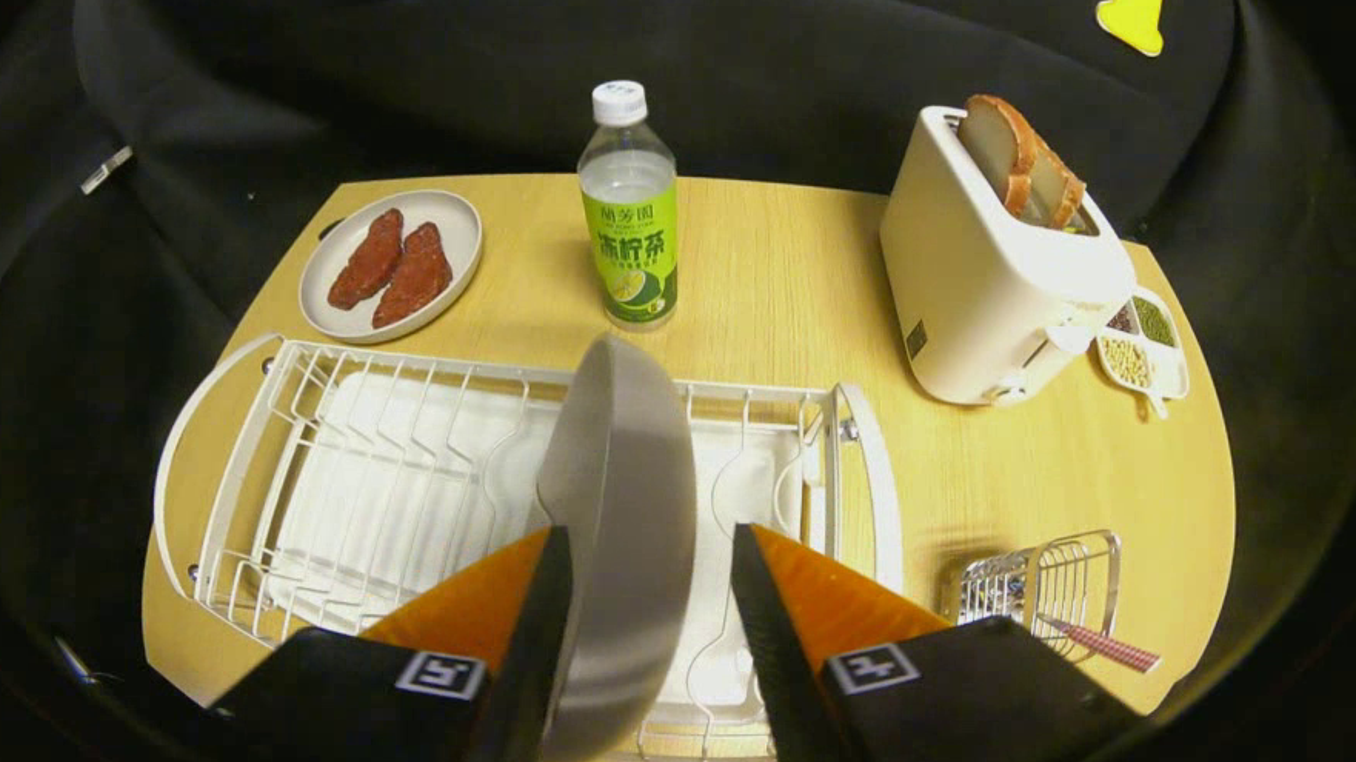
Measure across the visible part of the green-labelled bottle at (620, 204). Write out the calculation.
Real size ≈ 5.6 cm
Edges: (583, 206), (675, 203)
Size in pixels = √((675 − 583)² + (206 − 203)²) = 92 px
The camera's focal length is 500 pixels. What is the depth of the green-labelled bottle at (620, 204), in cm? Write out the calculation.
Depth = focal length × real size / size in pixels = 500 × 5.6 / 92 = 30.4 cm
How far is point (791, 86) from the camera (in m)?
0.46
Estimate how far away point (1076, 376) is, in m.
0.34
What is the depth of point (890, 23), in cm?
37.7
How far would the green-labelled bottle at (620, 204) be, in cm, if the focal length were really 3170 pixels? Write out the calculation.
Depth = focal length × real size / size in pixels = 3170 × 5.6 / 92 = 193.0 cm
